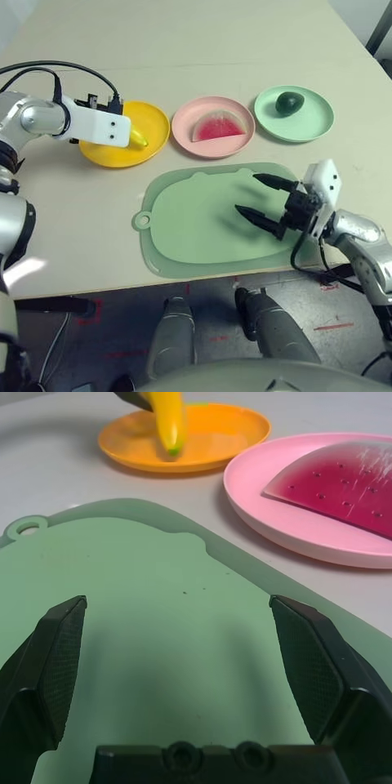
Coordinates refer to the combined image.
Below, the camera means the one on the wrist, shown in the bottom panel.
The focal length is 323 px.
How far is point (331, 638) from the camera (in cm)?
9.0
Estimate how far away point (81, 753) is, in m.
0.149
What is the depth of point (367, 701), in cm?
7.3
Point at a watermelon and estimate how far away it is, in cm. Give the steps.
Pixel: (353, 478)
Endpoints: (339, 520), (368, 441)
Apparent size = sqrt((368 - 339)^2 + (520 - 441)^2) = 84 px
Actual size ≈ 6.6 cm
Distance from the camera = focal length * actual size / apparent size = 323 * 6.6 / 84 = 25.4 cm
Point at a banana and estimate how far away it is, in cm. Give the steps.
Pixel: (167, 420)
Endpoints: (156, 426), (185, 416)
Apparent size = sqrt((185 - 156)^2 + (426 - 416)^2) = 31 px
Actual size ≈ 3.2 cm
Distance from the camera = focal length * actual size / apparent size = 323 * 3.2 / 31 = 33.3 cm
